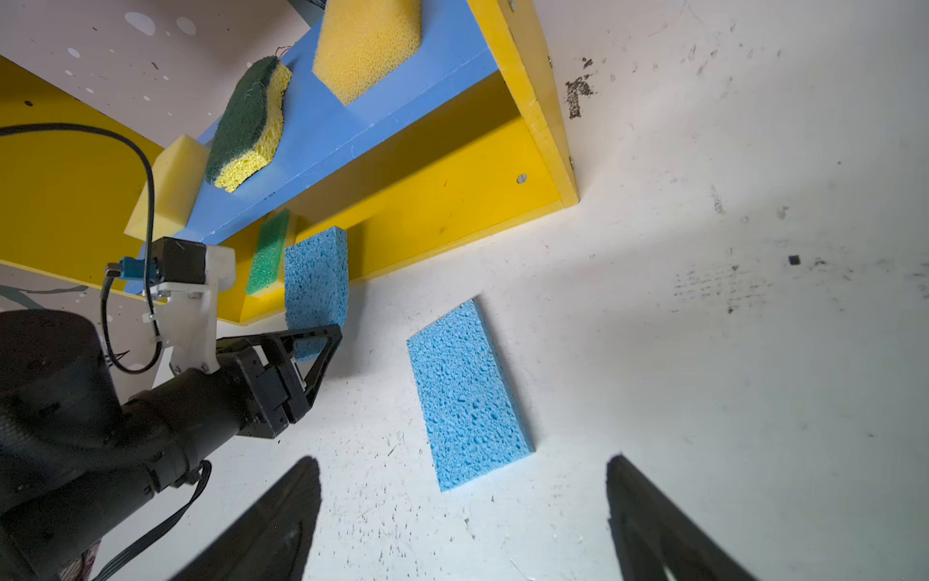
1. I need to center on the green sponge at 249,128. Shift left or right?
left
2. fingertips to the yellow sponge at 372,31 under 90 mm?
No
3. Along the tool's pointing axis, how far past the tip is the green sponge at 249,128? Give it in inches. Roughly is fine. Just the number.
9
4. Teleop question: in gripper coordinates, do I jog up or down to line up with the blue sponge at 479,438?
down
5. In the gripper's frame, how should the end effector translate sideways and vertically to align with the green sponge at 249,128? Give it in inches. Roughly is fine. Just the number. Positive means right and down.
(-7, -3)
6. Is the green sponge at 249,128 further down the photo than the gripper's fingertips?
No
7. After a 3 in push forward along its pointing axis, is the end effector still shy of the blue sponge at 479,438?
Yes
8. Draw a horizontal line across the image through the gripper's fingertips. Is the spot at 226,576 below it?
Yes
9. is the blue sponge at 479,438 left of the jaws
No
